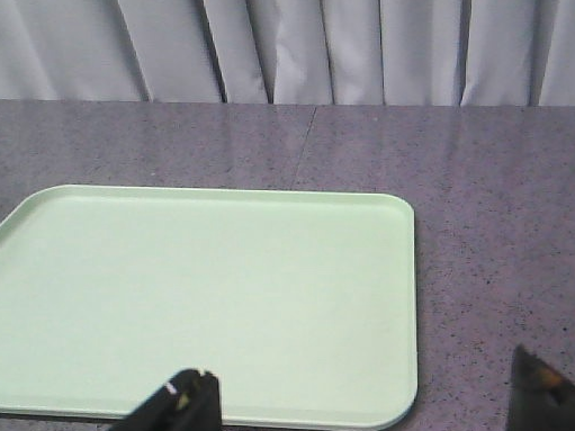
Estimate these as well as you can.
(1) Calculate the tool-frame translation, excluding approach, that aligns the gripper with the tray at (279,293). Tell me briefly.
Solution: You'd move 6.1 centimetres left and 11.4 centimetres down.
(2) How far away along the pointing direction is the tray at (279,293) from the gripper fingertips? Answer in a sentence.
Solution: Only counting the approach direction, the tray at (279,293) is forward of the fingertip plane by 30.3 centimetres.
